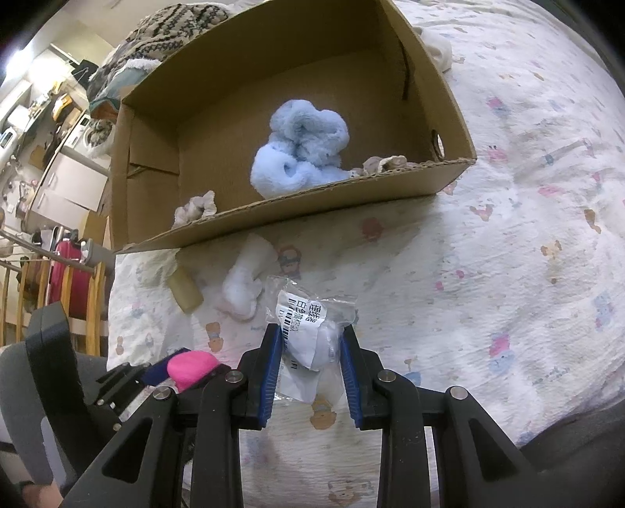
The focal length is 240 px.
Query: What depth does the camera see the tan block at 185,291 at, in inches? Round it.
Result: 9 in.
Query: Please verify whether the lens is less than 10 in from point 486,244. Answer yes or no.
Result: Yes.
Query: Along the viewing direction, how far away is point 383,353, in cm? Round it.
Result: 15 cm.
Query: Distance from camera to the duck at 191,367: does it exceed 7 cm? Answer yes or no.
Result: Yes.
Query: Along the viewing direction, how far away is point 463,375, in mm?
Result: 112 mm.
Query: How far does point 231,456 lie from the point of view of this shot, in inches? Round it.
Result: 2 in.
